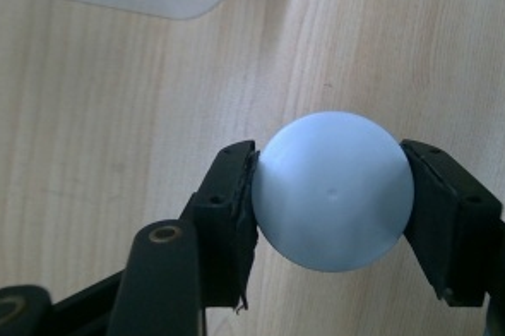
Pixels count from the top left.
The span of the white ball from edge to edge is 3.7 centimetres.
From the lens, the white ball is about 8.4 centimetres away.
